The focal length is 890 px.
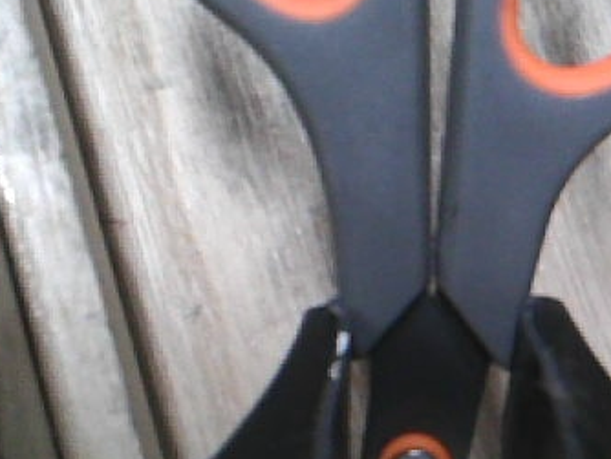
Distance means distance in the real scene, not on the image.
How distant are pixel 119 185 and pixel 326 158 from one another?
6.9cm

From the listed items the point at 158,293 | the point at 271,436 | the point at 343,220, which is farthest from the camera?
the point at 158,293

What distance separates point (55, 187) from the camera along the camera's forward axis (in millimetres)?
129

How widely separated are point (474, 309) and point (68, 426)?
5.5cm

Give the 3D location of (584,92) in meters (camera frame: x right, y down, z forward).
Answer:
(0.034, -0.016, 0.105)

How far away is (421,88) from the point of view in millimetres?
106

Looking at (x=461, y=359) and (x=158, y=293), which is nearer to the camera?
(x=461, y=359)

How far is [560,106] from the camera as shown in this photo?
105 millimetres

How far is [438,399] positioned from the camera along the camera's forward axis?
11.6 centimetres

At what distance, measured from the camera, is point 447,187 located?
0.108m

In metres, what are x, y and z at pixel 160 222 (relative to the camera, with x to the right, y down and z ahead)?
(-0.026, -0.002, 0.167)

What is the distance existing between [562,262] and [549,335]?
2.93 inches

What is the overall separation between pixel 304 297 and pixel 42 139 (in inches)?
2.30

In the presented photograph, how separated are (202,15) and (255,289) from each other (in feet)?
0.173

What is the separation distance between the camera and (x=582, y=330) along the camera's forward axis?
0.172 meters

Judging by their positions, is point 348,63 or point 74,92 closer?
point 348,63

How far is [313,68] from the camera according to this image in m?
0.105

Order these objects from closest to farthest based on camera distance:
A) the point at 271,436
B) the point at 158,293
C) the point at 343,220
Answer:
the point at 271,436 < the point at 343,220 < the point at 158,293

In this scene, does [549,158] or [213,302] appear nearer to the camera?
[549,158]

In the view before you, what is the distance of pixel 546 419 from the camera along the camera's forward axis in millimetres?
90

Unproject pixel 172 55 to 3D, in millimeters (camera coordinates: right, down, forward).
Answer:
(-25, -33, 170)

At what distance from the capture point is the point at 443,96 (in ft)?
0.541

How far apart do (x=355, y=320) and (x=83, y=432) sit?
40 mm
